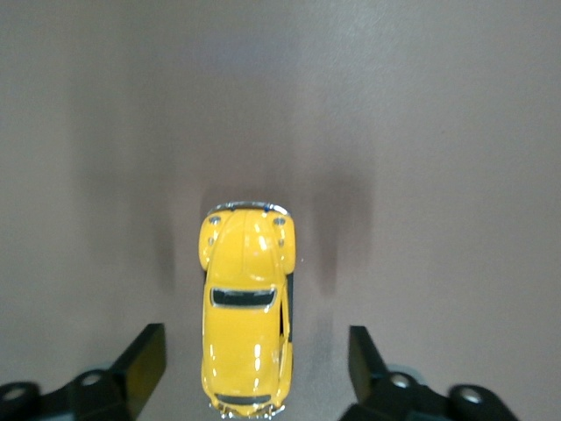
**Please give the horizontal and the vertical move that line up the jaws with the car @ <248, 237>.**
0.1 inches to the left and 2.0 inches up

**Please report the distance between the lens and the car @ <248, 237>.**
Approximately 5.6 inches

